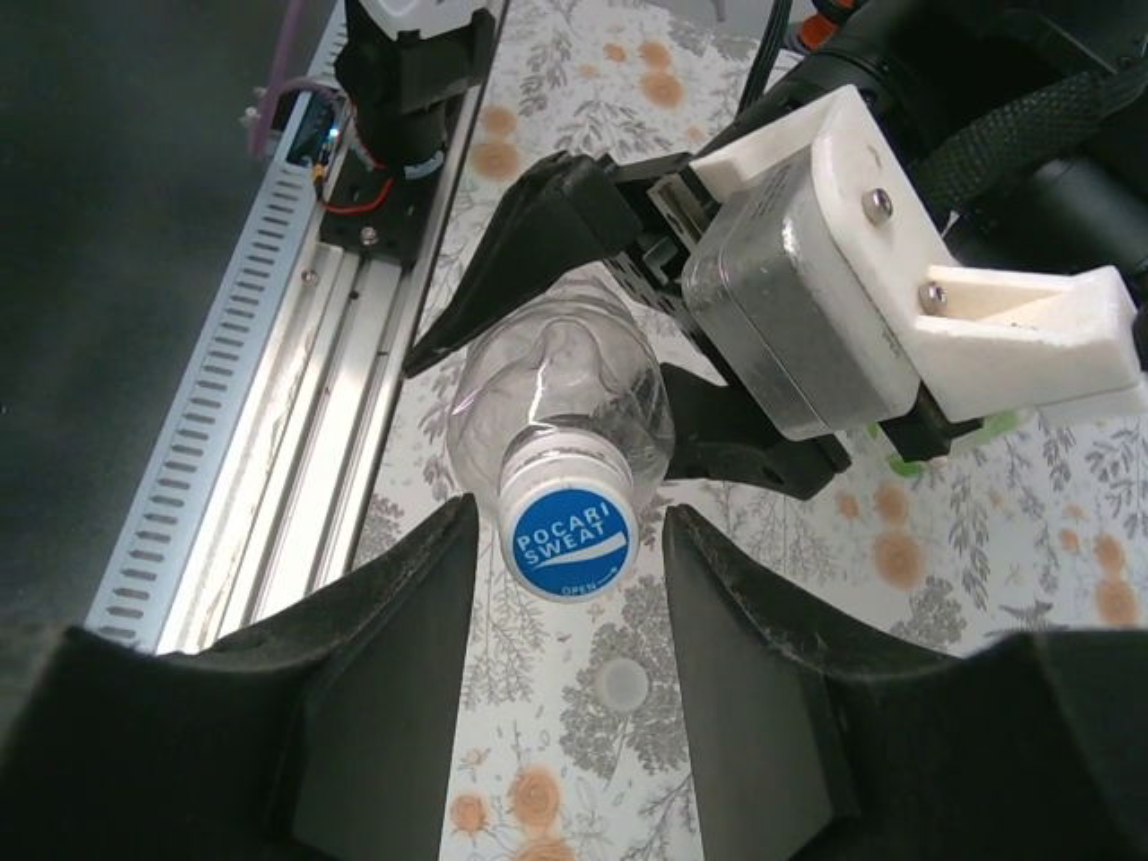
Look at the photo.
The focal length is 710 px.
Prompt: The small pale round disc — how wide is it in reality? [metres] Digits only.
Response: 0.034

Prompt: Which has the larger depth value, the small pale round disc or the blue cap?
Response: small pale round disc

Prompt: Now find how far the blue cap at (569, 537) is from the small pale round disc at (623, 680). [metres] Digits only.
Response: 0.334

